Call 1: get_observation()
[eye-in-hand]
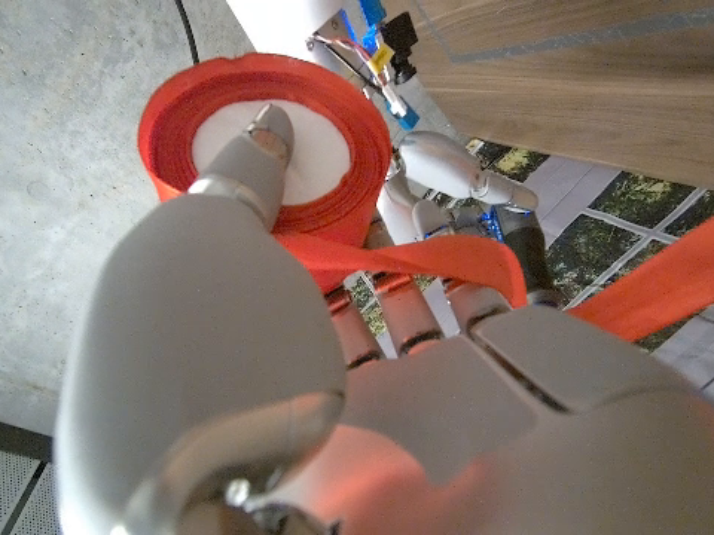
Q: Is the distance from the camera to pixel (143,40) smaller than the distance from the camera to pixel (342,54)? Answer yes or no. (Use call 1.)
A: no
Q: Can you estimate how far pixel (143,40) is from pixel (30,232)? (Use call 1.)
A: 0.527 meters
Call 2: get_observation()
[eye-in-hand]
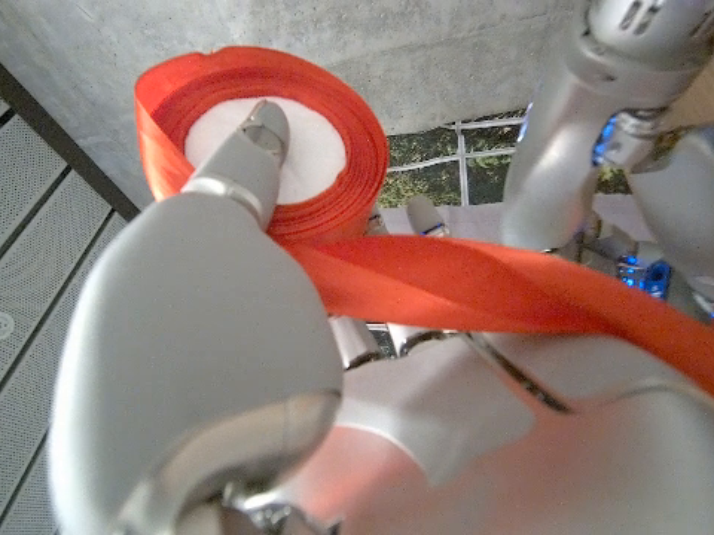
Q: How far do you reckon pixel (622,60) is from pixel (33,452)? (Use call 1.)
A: 1.644 meters
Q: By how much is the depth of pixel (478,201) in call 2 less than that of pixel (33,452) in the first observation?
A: 0.231 meters
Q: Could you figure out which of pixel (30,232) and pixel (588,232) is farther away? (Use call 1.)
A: pixel (30,232)
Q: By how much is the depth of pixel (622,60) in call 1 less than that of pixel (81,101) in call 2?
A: 0.516 meters
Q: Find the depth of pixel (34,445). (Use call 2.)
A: 0.920 meters
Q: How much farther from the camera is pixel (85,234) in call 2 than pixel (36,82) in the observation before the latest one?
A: 0.454 meters
